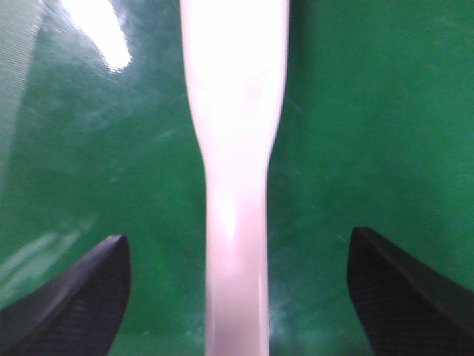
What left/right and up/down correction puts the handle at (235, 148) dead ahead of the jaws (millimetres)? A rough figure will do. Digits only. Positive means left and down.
(0, -27)
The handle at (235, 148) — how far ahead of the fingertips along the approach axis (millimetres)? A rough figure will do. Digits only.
34
